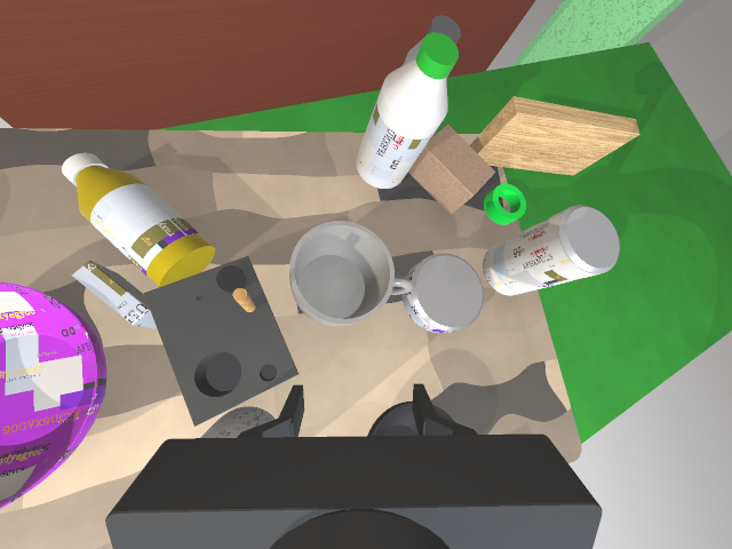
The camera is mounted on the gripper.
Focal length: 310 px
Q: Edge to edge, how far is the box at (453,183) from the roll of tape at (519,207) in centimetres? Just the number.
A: 2.0
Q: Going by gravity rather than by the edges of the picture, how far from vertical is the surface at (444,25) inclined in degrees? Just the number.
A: 90
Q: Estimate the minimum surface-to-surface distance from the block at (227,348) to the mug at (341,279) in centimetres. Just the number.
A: 2.1
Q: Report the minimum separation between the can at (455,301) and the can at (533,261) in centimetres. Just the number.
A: 2.8
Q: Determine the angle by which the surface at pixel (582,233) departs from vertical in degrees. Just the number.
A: 90
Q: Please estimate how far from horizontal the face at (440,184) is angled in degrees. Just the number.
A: 90
